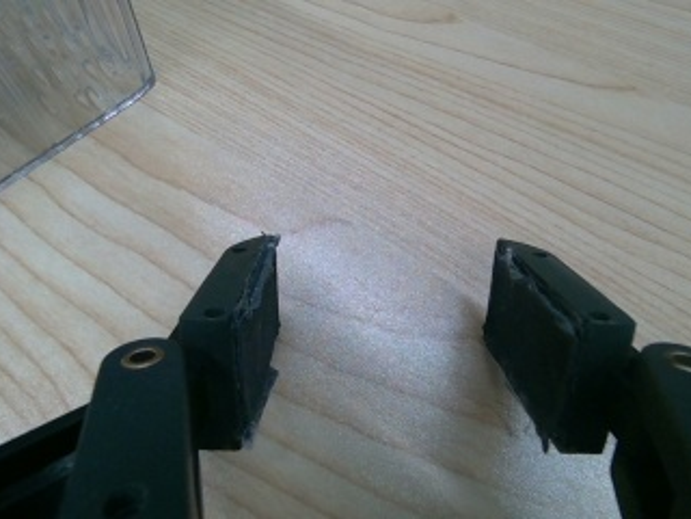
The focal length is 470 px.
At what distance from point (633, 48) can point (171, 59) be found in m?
0.158

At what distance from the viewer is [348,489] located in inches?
3.67

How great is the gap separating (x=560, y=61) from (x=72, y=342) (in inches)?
6.60

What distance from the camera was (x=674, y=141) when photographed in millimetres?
140

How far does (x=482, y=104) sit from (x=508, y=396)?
90 millimetres

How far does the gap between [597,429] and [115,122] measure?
0.475 ft

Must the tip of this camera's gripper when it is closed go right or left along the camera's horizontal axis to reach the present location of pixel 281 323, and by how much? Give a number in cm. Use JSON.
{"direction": "left", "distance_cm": 2.4}

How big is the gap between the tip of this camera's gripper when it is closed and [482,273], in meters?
0.026

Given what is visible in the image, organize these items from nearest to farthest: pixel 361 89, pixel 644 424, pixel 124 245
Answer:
pixel 644 424, pixel 124 245, pixel 361 89

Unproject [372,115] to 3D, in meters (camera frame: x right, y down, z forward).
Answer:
(0.008, -0.044, 0.144)

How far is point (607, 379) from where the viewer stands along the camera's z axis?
68 millimetres

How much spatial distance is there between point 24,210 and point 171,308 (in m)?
0.052

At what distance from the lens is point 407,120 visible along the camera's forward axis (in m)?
0.143

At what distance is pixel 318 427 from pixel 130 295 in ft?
0.181

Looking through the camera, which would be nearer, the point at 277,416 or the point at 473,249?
the point at 277,416

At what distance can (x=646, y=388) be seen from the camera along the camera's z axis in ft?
0.202

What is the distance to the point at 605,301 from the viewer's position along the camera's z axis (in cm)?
7.1

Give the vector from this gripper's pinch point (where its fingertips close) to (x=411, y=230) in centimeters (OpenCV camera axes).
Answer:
(0.8, -1.4, 1.1)

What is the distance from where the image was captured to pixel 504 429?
0.325 feet

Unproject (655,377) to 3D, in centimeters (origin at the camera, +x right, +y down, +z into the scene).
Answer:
(4.1, 1.5, 6.1)

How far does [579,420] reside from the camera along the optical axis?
0.231 ft

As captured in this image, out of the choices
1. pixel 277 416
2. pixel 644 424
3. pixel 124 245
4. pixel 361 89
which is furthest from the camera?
pixel 361 89

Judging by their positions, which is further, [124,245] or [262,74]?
[262,74]

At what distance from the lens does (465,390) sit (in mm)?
103

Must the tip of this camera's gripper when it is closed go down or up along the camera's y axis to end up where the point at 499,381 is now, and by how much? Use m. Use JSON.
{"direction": "down", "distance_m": 0.021}

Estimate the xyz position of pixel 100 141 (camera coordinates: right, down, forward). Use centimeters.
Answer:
(-7.2, -3.5, 13.7)
